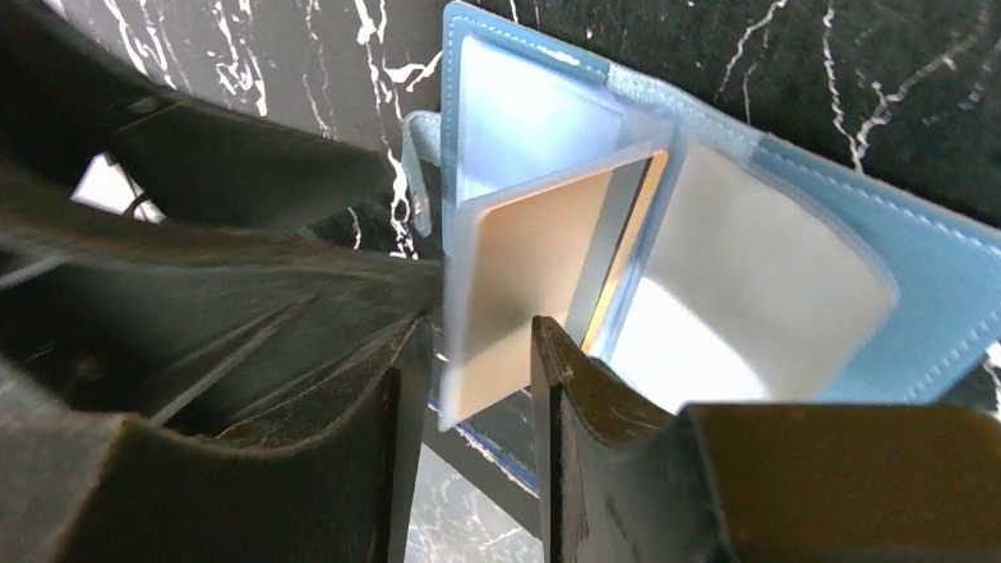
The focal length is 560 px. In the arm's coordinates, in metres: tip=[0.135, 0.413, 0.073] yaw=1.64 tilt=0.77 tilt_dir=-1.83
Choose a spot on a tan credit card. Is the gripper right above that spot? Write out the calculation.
Tan credit card: pixel (527, 271)
Spot straight below the gripper: (477, 327)
Offset right in the picture ≈ 0.011 m
Offset up in the picture ≈ 0.021 m
Picture right, in the arm's axes = (cos(yaw), sin(yaw)) = (cos(1.64), sin(1.64)) = (-0.069, 0.998)
Picture up, in the arm's axes = (-sin(yaw), cos(yaw)) = (-0.998, -0.069)
Move = offset right × picture right + offset up × picture up = 0.011 × (-0.069, 0.998) + 0.021 × (-0.998, -0.069) = (-0.022, 0.010) m
Goal = tip + move = (0.135, 0.413) + (-0.022, 0.010) = (0.113, 0.423) m
Distance to move = √((-0.022)² + 0.010²) = 0.024 m
Lined up (within 0.02 m)? 0.024 ≥ 0.02, so no
